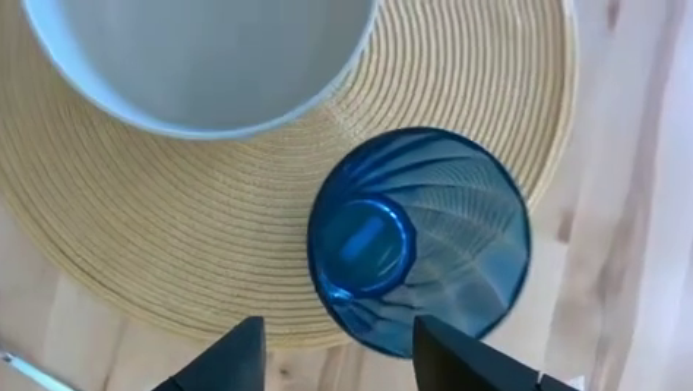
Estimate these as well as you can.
- Within 3 centimetres, is the end effector aimed at the blue cup located at column 418, row 232?
= no
- What is the remaining forward travel for the fingers to reach the blue cup located at column 418, row 232, in cm? Number only.
= 17.0
